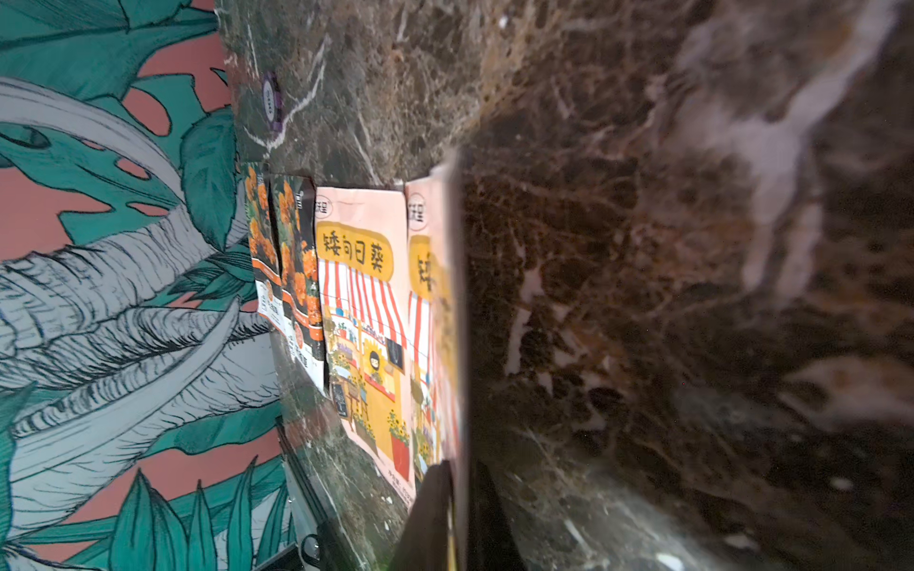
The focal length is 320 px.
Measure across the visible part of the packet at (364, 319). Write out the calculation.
Actual size ≈ 17.0 cm
Edges: (359, 189), (371, 457)
Size in pixels = √((371 - 359)² + (457 - 189)²) = 268 px
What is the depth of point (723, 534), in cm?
7.2
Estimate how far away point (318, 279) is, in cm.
23.6
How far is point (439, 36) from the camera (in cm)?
10.9
